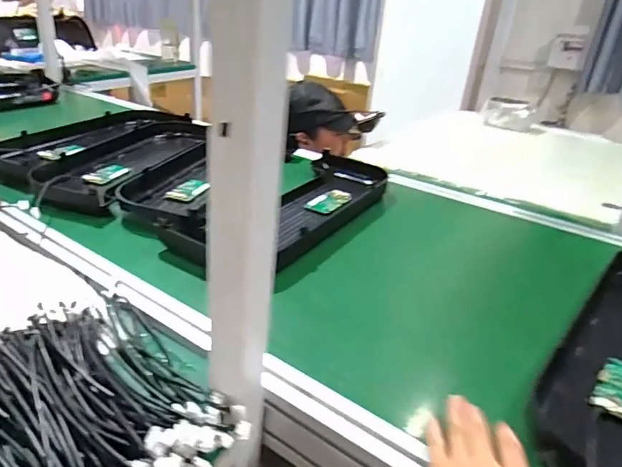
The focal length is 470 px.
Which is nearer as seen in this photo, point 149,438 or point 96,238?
point 149,438

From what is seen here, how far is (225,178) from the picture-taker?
339 mm

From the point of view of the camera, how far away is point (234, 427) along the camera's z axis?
40.0 centimetres

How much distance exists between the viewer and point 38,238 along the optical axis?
26.89 inches

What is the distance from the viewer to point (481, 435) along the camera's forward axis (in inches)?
16.31

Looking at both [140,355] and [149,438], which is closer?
[149,438]

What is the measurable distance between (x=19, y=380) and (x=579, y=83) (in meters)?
2.831

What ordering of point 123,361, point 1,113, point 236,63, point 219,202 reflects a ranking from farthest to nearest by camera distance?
point 1,113, point 123,361, point 219,202, point 236,63

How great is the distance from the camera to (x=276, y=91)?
12.63 inches

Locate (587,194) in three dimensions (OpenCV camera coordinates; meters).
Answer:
(0.871, -0.125, 1.581)

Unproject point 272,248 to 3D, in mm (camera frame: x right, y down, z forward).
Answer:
(-32, 13, 385)

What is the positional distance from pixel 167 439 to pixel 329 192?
630mm

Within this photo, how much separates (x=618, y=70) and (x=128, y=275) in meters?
2.674

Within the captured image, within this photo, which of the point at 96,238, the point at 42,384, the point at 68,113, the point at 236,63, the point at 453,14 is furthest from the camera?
the point at 453,14

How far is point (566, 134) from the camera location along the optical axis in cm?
159.0

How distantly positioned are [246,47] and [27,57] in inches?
88.09

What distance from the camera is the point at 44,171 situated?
2.862 feet

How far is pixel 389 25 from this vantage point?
7.907 ft

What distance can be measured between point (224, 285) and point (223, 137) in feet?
0.398

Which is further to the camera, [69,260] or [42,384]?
[69,260]

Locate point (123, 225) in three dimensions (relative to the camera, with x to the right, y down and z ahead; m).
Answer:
(-0.306, -0.012, 0.743)

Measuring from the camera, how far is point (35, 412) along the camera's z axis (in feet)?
1.259

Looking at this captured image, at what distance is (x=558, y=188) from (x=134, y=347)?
1.573 meters
